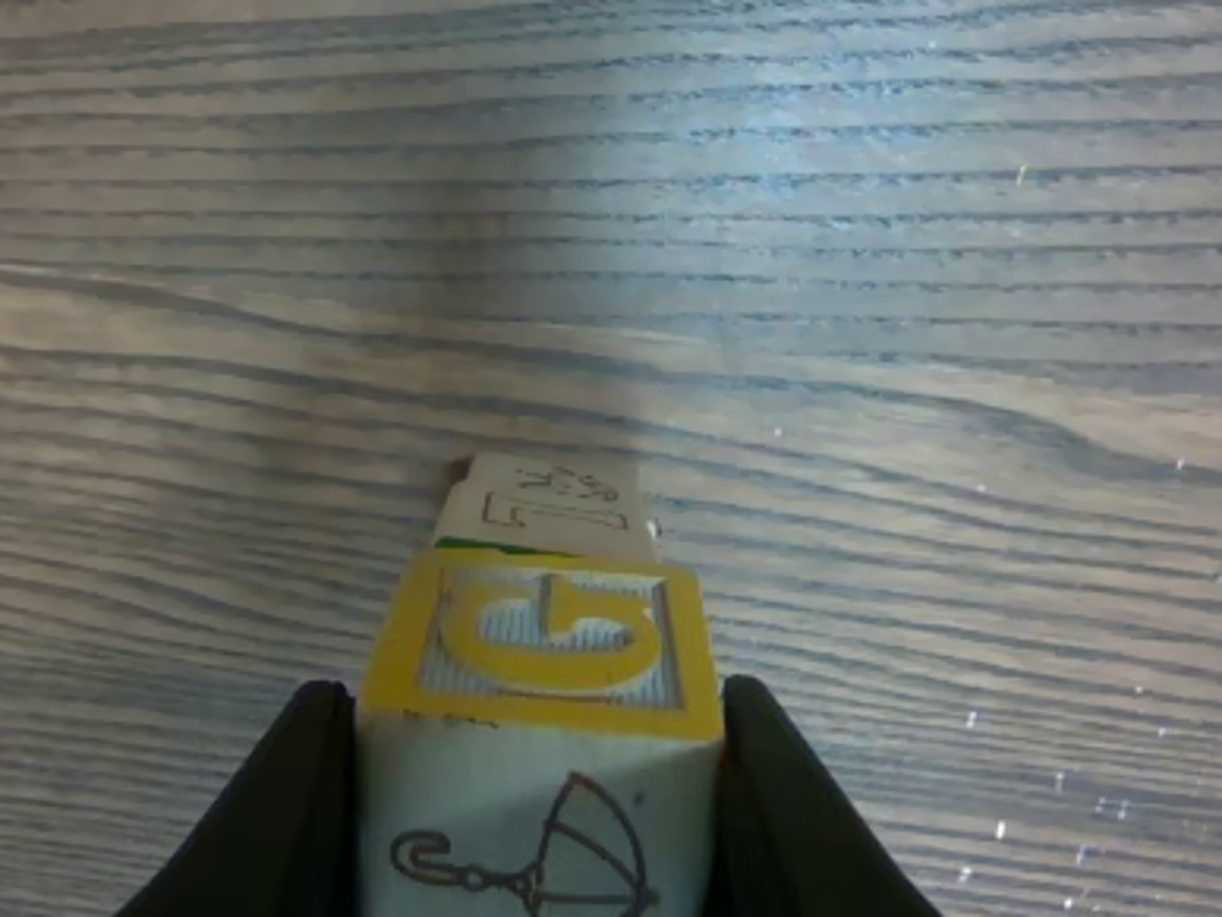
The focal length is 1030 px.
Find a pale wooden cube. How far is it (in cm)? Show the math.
Location: (540, 691)
Edge pixels: (360, 746), (719, 746)
Span in pixels = 719 - 360 = 359 px
Real span ~ 2.9 cm
Distance = focal length * real span / span in pixels = 1030 * 2.9 / 359 = 8.3 cm
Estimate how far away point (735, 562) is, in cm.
18.5
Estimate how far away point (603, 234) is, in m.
0.178
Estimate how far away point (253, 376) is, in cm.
18.4
